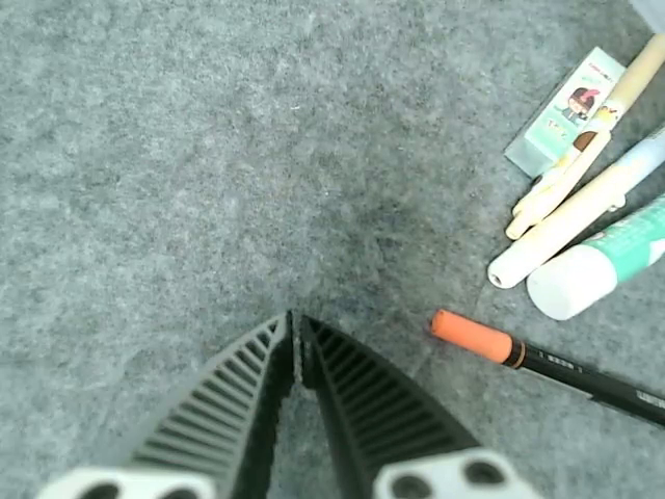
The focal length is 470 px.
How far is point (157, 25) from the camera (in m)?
0.166
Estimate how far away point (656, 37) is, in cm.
20.5
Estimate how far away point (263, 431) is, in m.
0.095
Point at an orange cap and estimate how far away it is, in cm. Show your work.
Location: (493, 343)
Edge pixels: (432, 320), (510, 351)
Apparent size = √((510 - 432)² + (351 - 320)²) = 84 px
Actual size ≈ 2.7 cm
Depth = focal length × actual size / apparent size = 470 × 2.7 / 84 = 15.1 cm
